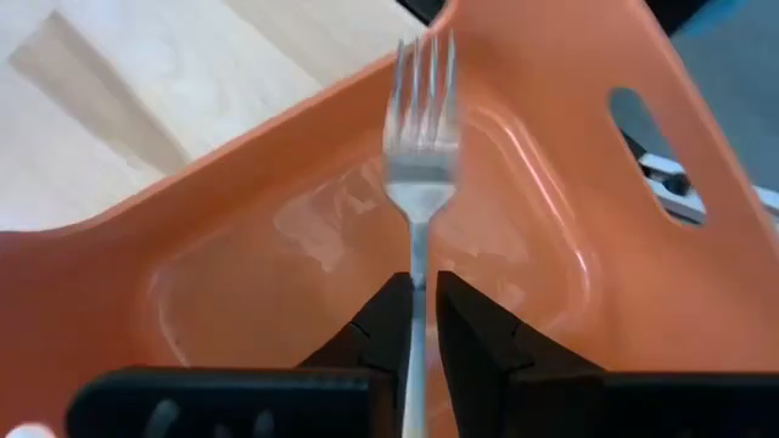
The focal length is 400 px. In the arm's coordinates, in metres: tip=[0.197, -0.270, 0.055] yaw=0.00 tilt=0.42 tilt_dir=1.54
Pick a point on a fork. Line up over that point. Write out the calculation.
Fork: pixel (431, 186)
Going straight down, the gripper lands at: (414, 277)
Error right in the image ≈ 0.001 m
Error up in the image ≈ 0.030 m
Image right, in the arm's axes = (cos(yaw), sin(yaw)) = (cos(0.00), sin(0.00)) = (1.000, 0.000)
Image up, in the arm's axes = (-sin(yaw), cos(yaw)) = (0.000, 1.000)
Move = error right * image right + error up * image up = 0.001 * (1.000, 0.000) + 0.030 * (0.000, 1.000) = (0.001, 0.030) m
Target = tip + move = (0.197, -0.270) + (0.001, 0.030) = (0.198, -0.240) m
Length of the move = sqrt(0.001^2 + 0.030^2) = 0.030 m
Lined up already (within 0.02 m)? 0.030 >= 0.02, so no
